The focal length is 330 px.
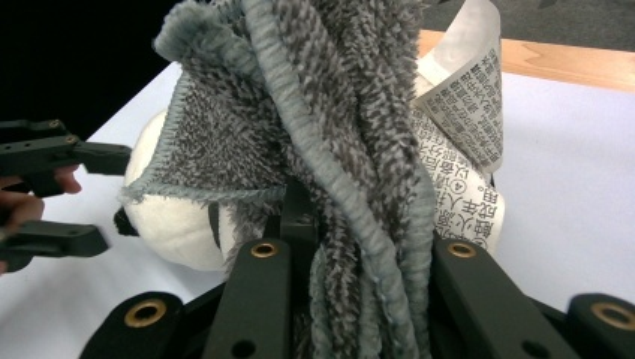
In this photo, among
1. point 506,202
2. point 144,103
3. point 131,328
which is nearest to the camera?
point 131,328

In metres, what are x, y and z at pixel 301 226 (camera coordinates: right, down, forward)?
(-0.004, 0.011, 0.077)

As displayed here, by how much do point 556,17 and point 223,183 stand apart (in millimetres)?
1540

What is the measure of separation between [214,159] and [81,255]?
0.454 feet

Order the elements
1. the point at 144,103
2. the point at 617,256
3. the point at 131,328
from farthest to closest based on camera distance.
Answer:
1. the point at 144,103
2. the point at 617,256
3. the point at 131,328

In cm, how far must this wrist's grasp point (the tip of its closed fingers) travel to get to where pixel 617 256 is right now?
17.3

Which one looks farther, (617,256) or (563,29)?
(563,29)

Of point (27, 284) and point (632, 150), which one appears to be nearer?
point (632, 150)

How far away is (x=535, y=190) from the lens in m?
0.211

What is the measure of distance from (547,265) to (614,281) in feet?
0.096

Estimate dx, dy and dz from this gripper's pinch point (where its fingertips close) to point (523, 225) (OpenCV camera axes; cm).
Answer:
(12.0, 2.2, 9.0)

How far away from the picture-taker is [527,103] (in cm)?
24.9

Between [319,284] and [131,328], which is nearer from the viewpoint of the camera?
[131,328]

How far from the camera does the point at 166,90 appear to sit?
45.6 cm

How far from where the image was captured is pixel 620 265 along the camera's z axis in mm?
175

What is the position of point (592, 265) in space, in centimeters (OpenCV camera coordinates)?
(15.2, 4.8, 17.9)

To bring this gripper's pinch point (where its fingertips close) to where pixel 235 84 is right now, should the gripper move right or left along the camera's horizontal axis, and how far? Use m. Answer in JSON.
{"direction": "left", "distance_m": 0.029}

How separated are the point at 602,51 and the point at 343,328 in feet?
1.121

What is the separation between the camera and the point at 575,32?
3.690 feet

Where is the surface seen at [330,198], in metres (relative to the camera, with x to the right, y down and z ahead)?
(0.003, 0.004, 0.073)

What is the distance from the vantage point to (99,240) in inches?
7.26

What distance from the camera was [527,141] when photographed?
23.2 centimetres

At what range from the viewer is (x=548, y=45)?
0.298 metres

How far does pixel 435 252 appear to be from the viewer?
0.243 feet

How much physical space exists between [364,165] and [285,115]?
0.021m

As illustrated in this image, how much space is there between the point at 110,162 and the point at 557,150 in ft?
1.014

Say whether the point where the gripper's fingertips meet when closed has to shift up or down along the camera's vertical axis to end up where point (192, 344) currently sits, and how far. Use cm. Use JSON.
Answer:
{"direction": "down", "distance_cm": 2.4}
